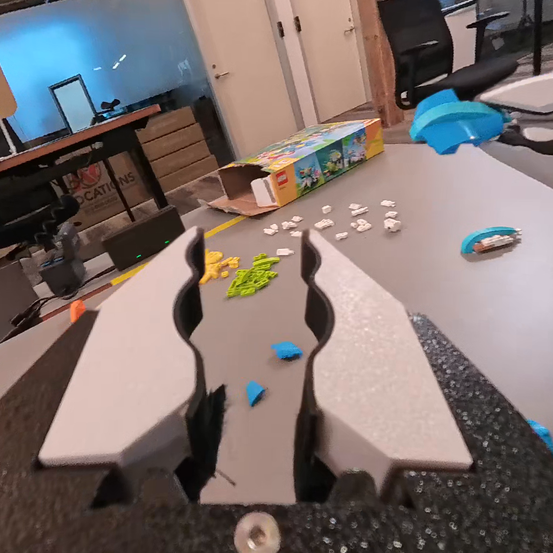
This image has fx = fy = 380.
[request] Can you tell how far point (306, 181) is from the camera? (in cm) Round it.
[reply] Approximately 65cm.
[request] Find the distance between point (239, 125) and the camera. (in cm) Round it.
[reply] 431cm.
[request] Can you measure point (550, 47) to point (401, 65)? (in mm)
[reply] It comes to 3500mm.
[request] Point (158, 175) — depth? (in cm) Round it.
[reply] 395cm.
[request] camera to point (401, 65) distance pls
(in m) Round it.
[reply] It's about 2.44m away.
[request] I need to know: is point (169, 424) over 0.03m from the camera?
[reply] Yes
